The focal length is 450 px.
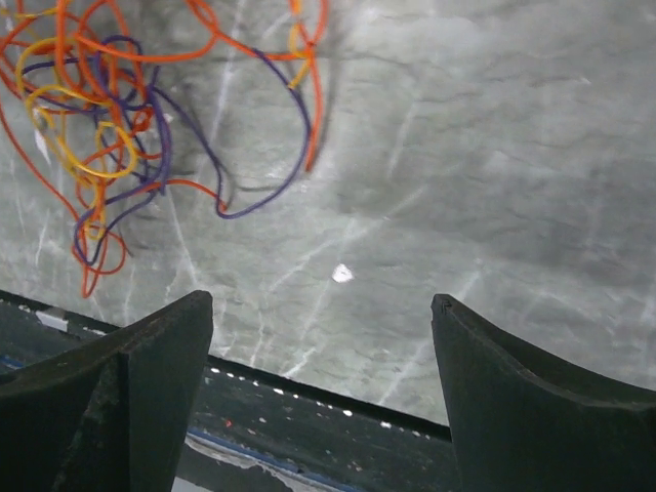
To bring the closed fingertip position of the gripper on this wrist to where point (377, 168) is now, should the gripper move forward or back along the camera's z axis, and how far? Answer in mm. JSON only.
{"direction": "forward", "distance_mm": 23}

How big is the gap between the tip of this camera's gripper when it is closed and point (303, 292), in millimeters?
64

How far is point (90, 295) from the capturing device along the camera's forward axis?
0.28 m

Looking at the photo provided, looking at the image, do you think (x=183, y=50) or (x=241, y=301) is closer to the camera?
(x=183, y=50)

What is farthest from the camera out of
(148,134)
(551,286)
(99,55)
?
(148,134)

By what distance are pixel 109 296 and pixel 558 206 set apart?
25.0 centimetres

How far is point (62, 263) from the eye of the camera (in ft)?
0.91

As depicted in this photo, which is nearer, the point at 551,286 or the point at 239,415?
the point at 551,286

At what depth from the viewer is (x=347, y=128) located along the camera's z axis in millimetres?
170

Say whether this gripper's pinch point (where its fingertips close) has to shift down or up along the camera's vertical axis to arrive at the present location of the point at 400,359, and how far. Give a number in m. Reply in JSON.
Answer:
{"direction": "down", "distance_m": 0.035}

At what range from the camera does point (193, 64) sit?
0.18 metres

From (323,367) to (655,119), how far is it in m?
0.17

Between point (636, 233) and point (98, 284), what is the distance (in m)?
0.28

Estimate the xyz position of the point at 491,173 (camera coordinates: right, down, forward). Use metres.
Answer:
(0.058, -0.026, 0.157)

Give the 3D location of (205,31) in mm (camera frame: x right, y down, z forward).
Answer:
(-48, -85, 176)

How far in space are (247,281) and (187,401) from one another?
103mm

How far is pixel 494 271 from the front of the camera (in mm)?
171

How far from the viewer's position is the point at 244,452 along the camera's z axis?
0.28 m

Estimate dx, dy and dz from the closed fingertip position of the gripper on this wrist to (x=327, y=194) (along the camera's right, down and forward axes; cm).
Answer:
(0.3, -4.0, 3.6)

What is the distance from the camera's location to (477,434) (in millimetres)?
98

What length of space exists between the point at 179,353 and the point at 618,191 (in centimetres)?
14.5

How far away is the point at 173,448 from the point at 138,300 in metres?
0.17

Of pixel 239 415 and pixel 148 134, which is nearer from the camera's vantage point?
pixel 148 134

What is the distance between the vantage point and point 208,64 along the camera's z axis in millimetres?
181

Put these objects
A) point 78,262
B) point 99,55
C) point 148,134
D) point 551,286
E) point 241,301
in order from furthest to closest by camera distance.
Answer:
point 78,262, point 241,301, point 148,134, point 99,55, point 551,286

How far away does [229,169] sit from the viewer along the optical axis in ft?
0.65

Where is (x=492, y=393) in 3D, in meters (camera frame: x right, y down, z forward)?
(0.033, 0.030, 0.089)
